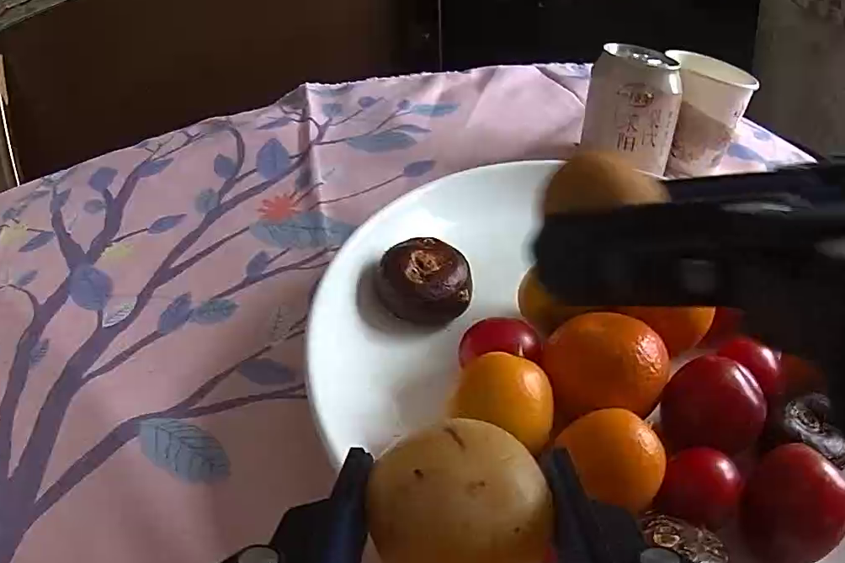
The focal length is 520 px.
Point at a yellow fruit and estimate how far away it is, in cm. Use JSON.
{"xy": [456, 501], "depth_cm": 9.8}
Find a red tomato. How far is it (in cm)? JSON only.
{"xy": [798, 501], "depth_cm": 12.6}
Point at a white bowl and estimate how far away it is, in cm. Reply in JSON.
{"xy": [381, 375], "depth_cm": 18.8}
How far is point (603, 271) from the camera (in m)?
0.095
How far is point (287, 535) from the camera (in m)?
0.086
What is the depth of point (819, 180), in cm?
9.4
